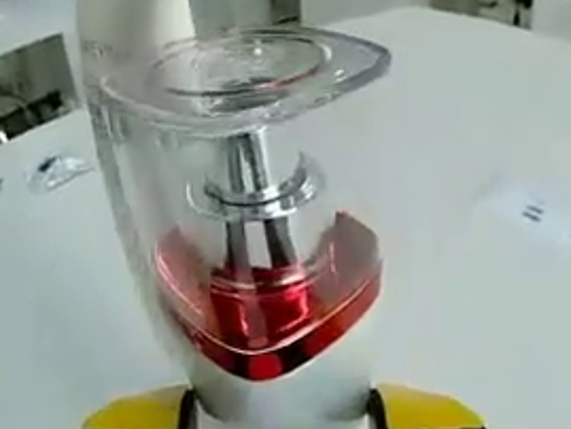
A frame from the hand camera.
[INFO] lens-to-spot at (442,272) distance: 24.5cm
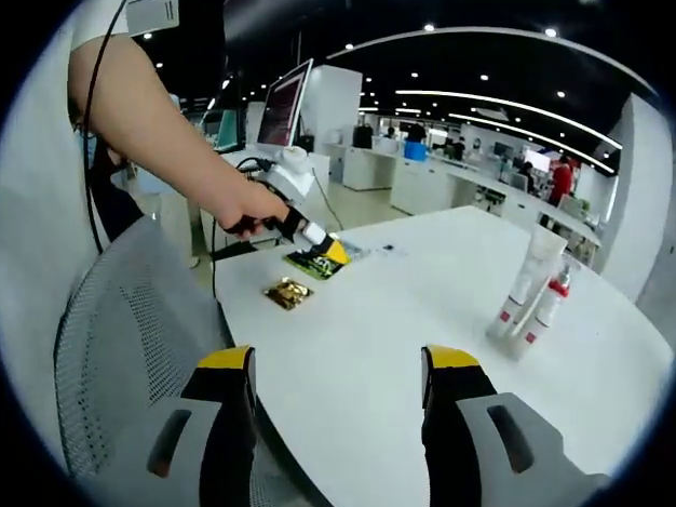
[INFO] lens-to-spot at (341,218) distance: 258.0cm
